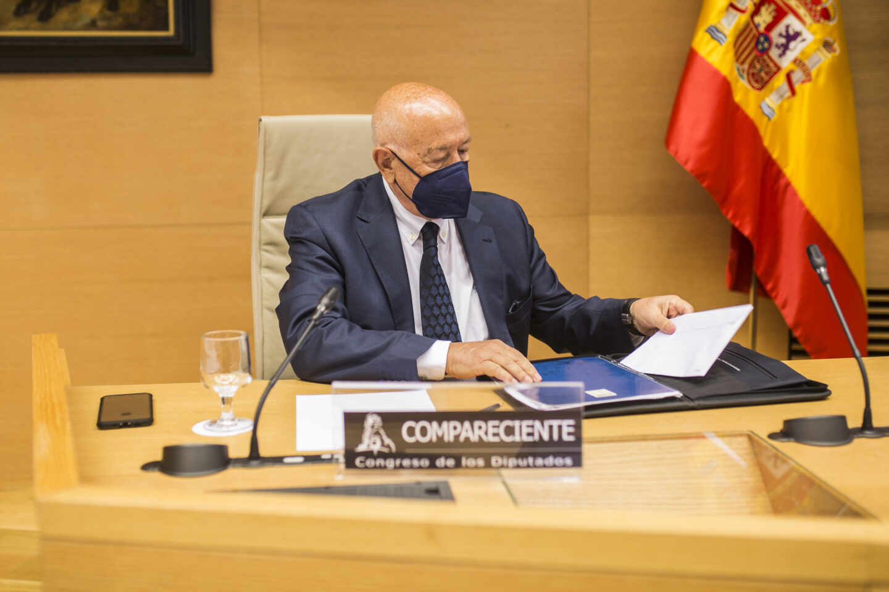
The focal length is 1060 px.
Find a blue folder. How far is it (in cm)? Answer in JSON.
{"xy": [594, 383], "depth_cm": 169.1}
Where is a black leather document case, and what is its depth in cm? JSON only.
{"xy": [725, 386], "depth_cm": 165.8}
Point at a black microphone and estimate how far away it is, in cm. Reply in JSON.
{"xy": [218, 452], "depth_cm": 139.3}
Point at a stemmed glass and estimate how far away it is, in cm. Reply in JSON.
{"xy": [226, 375], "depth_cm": 151.8}
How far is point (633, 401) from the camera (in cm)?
160.6
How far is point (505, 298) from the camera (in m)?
2.162
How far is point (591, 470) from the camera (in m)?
1.345
